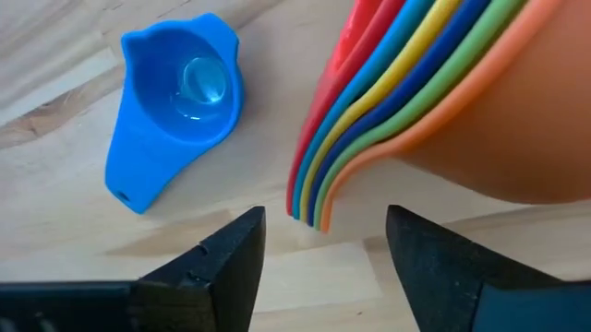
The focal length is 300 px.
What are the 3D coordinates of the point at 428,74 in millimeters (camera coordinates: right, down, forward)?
(27, -19, 63)

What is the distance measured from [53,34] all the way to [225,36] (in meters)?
0.110

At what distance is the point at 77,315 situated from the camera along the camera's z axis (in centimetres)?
3.6

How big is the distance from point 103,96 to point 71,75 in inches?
0.81

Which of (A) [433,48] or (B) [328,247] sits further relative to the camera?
(B) [328,247]

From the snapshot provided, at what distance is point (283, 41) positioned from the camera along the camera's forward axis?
133 mm

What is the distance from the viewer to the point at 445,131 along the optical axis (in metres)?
0.066

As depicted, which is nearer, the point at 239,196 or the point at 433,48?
the point at 433,48

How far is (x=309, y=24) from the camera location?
12.8cm

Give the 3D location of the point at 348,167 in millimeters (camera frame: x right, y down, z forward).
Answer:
(15, 0, 95)

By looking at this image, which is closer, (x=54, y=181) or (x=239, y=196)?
(x=239, y=196)

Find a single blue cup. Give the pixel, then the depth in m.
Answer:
(180, 88), 0.143 m

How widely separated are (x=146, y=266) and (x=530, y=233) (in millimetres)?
237

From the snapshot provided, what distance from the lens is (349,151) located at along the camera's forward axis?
0.089m

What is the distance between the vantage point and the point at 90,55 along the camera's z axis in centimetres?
15.5

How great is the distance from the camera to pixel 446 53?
0.059 metres

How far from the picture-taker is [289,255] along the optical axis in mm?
182

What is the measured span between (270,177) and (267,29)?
7.3 cm
